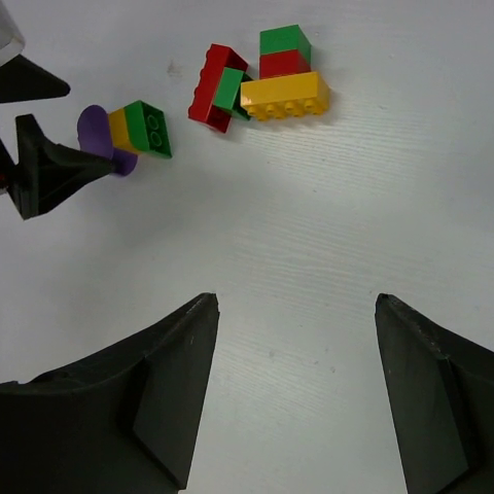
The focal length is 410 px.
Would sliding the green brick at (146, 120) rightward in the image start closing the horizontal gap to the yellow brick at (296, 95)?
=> Yes
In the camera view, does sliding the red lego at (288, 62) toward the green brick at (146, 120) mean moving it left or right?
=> Left
